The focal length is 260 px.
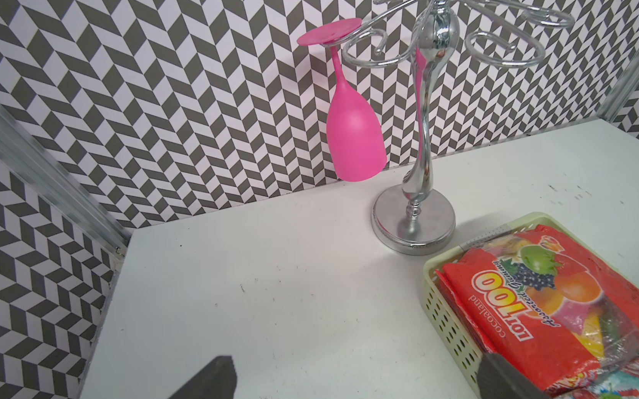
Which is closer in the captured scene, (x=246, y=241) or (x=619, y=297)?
(x=619, y=297)

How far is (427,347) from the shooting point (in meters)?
0.315

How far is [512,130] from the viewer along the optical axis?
1.929 ft

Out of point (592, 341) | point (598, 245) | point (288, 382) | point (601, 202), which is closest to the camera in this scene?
point (592, 341)

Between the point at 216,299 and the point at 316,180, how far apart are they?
0.280 m

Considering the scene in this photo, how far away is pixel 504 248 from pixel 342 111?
0.246 meters

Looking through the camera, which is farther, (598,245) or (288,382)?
(598,245)

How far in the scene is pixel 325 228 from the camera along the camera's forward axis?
1.564 ft

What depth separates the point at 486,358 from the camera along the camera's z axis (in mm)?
73

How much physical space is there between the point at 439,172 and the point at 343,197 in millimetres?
217

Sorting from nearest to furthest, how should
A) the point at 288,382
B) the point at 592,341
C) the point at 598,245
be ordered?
the point at 592,341 → the point at 288,382 → the point at 598,245

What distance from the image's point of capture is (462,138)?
0.570m

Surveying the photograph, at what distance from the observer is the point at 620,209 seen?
419 millimetres

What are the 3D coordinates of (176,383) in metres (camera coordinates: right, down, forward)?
(-0.180, 0.219, 0.332)

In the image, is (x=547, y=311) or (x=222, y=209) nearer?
(x=547, y=311)

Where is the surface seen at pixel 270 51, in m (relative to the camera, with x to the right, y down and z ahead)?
(-0.067, -0.198, 0.394)

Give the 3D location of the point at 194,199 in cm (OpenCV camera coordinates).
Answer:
(-23.4, 0.4, 51.9)

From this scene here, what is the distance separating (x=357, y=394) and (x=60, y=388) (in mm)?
409

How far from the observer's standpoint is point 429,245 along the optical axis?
0.399m

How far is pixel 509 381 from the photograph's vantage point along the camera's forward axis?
0.063 metres

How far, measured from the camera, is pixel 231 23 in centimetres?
36.6

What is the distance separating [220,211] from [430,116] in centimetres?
46.4

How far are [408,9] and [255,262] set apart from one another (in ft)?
1.461
